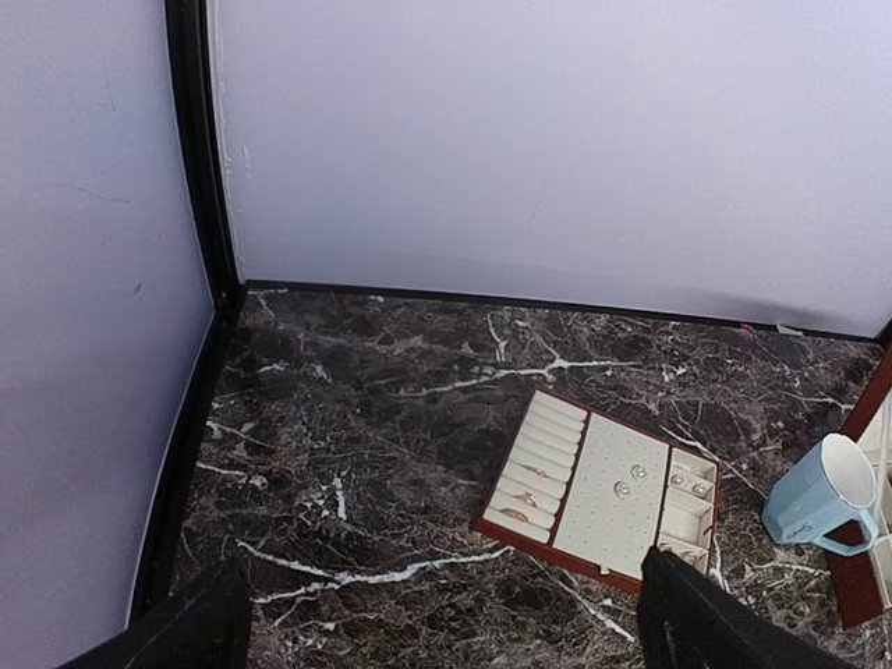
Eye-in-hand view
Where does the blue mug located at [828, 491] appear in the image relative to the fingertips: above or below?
Above.
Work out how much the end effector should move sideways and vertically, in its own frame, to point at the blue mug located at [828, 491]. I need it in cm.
Right: 33.9cm; down: 15.8cm.
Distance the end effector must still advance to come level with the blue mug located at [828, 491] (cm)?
16.1cm.
